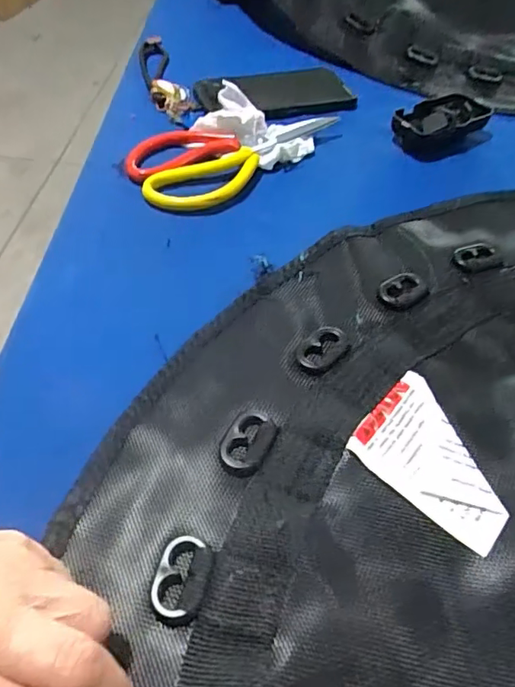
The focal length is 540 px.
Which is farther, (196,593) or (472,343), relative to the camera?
(472,343)

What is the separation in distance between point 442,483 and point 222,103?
38.9 centimetres

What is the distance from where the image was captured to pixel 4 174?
1689 mm

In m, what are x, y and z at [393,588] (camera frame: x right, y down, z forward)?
(0.067, 0.120, 0.265)

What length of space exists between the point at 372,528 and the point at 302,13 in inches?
28.54

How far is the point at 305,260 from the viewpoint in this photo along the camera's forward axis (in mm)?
409

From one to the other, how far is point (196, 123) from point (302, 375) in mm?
296

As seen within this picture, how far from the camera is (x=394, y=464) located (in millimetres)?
311

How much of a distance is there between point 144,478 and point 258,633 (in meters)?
0.100

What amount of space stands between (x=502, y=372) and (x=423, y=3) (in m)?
0.599

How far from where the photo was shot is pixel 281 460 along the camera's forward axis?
0.305 metres

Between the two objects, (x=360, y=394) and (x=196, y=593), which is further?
(x=360, y=394)

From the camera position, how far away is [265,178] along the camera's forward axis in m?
0.490

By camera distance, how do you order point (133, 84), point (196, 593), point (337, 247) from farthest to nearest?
point (133, 84) > point (337, 247) > point (196, 593)

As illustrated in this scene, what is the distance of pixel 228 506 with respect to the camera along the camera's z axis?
0.942ft

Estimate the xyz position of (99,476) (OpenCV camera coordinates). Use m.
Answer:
(-0.088, 0.074, 0.302)

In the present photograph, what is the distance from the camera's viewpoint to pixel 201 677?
9.45 inches

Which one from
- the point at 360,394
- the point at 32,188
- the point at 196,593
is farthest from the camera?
the point at 32,188

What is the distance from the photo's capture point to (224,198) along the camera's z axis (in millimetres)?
457

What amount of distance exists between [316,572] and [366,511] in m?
0.044

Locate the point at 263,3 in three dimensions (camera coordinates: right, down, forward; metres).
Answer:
(0.009, -0.472, 0.750)

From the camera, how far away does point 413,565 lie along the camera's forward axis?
0.895 feet

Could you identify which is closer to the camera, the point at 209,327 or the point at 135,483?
the point at 135,483
